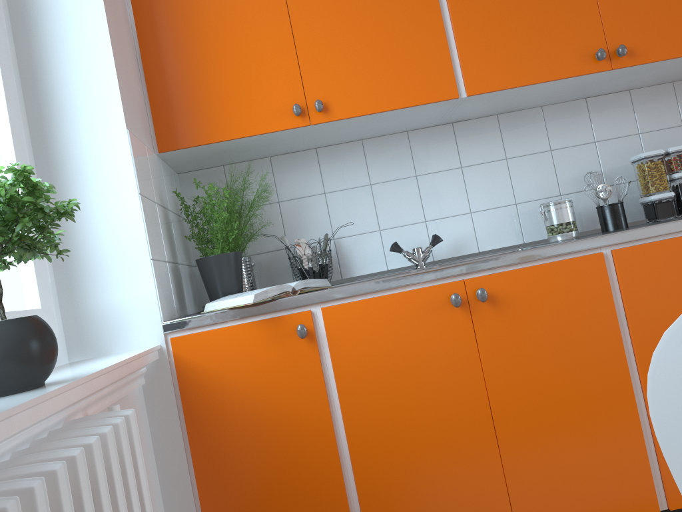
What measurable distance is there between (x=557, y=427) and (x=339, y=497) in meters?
0.64

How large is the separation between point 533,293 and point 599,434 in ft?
1.43

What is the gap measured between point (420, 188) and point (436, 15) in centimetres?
65

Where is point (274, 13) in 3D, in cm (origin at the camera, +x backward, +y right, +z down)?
(-201, -17, -81)

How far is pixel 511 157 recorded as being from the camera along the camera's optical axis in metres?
2.38

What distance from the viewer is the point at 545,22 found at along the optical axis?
2046 millimetres

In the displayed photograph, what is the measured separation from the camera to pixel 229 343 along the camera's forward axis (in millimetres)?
1635

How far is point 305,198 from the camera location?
7.68 feet

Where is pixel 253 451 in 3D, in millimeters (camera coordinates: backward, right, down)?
(-1620, -192, 555)

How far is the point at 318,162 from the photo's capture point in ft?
7.73

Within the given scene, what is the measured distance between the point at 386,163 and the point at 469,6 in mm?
643

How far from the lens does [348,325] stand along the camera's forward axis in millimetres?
1650

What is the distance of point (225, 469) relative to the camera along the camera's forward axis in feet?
5.30

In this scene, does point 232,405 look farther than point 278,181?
No

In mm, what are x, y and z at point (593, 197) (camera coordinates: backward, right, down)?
(-2384, 1092, -209)

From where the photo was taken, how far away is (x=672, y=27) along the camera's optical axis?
6.77 ft

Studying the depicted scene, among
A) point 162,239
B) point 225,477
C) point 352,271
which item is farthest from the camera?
point 352,271

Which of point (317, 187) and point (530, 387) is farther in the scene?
point (317, 187)

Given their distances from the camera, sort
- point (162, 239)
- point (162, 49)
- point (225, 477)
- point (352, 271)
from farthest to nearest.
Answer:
point (352, 271) > point (162, 49) > point (162, 239) > point (225, 477)

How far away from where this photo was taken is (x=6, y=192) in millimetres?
1076

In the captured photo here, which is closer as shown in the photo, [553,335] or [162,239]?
[553,335]

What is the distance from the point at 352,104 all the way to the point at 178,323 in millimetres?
933

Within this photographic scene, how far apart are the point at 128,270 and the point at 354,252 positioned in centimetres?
97
